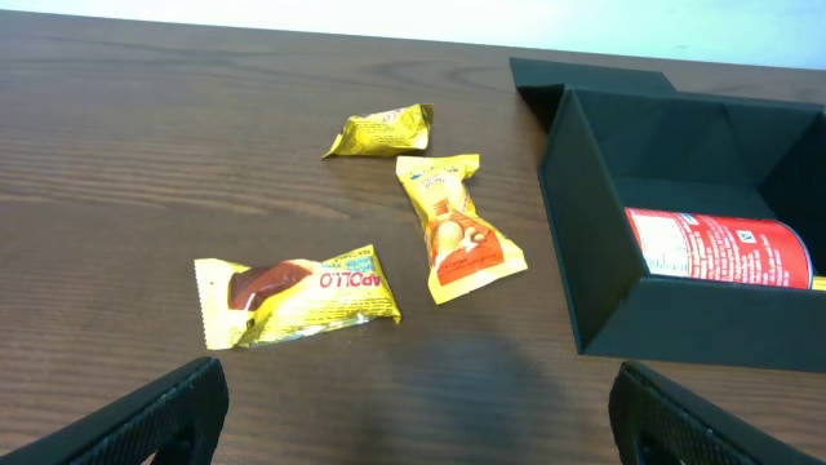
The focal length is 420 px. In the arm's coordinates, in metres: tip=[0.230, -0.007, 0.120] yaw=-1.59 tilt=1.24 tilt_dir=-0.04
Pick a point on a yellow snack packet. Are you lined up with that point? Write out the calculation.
Yellow snack packet: at (389, 133)
Going straight down, the gripper lands: below the image
Offset right in the image ≈ -0.016 m
Offset up in the image ≈ 0.269 m
Image right, in the arm's axes = (cos(yaw), sin(yaw)) = (cos(-1.59), sin(-1.59)) = (-0.019, -1.000)
Image up, in the arm's axes = (-sin(yaw), cos(yaw)) = (1.000, -0.019)
Move = offset right × image right + offset up × image up = -0.016 × (-0.019, -1.000) + 0.269 × (1.000, -0.019) = (0.269, 0.011) m
Target = tip + move = (0.230, -0.007) + (0.269, 0.011) = (0.499, 0.004) m
Distance to move = √(0.269² + 0.011²) = 0.269 m
Lined up (within 0.02 m)? 0.269 ≥ 0.02, so no
